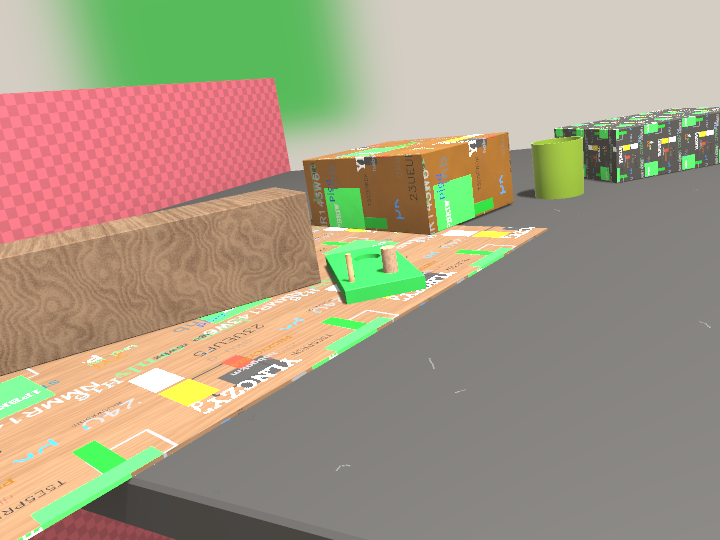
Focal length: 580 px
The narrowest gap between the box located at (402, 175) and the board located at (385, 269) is 7.0cm.
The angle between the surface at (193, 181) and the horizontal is 90 degrees.
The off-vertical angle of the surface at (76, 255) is 0 degrees.
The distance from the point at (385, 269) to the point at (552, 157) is 32.9cm.
